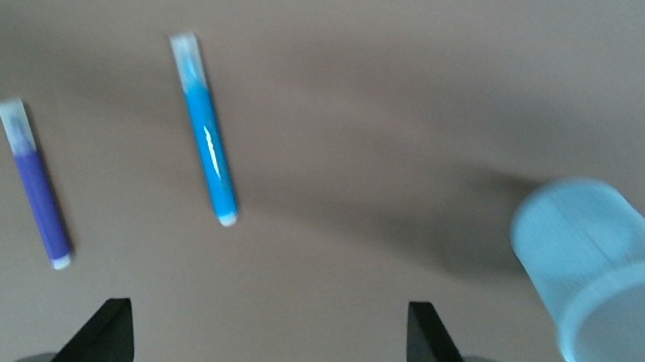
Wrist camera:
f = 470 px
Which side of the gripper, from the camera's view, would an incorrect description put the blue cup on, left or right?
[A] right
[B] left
[B]
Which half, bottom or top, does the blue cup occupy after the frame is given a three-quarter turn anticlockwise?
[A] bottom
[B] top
[A]
